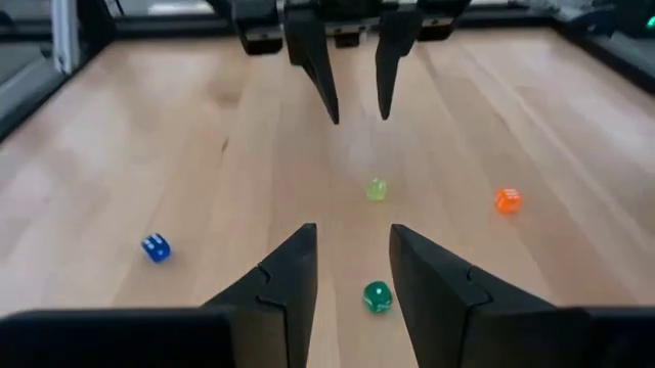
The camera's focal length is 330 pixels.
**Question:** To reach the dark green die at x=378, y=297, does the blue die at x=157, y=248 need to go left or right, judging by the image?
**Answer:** right

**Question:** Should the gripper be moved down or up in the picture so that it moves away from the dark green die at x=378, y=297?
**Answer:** up

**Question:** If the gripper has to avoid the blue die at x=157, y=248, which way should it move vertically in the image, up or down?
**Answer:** up

